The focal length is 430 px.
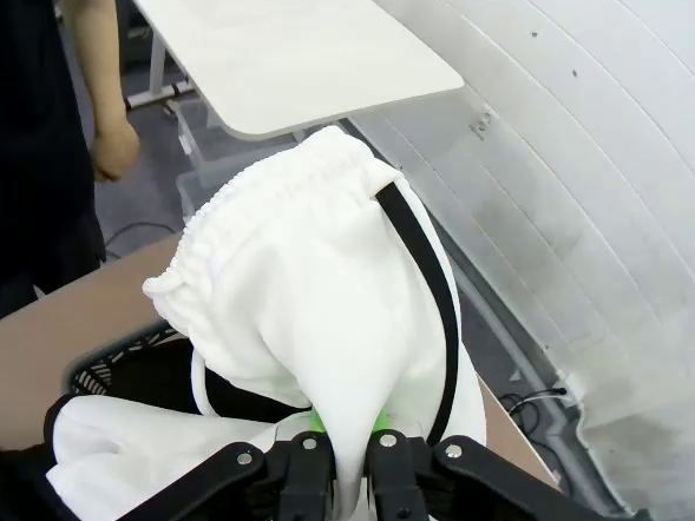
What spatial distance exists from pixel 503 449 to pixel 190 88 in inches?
73.96

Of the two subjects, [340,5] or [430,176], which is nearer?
[340,5]

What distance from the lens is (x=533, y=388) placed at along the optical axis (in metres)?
1.624

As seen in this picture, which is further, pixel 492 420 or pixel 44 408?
pixel 492 420

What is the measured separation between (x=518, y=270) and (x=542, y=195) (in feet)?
1.111

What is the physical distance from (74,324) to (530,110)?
137.9 centimetres

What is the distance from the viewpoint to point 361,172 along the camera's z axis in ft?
0.461

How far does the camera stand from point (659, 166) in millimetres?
998

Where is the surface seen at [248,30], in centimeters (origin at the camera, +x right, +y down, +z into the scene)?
(-19.7, -46.3, 75.5)

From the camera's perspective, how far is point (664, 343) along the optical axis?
114.4cm

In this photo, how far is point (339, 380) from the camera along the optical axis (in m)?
0.113

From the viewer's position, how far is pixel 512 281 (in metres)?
1.618

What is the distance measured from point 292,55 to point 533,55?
863mm

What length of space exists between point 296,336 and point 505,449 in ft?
1.578

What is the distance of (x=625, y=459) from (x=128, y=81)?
2.804 metres

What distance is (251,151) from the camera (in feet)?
5.146

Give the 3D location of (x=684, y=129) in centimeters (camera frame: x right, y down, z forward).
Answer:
(95.8, -36.8, 89.2)

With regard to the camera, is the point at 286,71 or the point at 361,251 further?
the point at 286,71

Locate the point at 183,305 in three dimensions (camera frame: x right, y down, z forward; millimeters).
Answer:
(-55, 15, 136)

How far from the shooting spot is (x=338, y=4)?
3.017 ft

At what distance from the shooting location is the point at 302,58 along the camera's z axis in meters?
0.751

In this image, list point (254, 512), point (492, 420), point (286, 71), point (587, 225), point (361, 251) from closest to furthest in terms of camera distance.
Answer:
point (254, 512)
point (361, 251)
point (492, 420)
point (286, 71)
point (587, 225)

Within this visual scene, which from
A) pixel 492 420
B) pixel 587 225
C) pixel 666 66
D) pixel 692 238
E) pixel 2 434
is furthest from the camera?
pixel 587 225
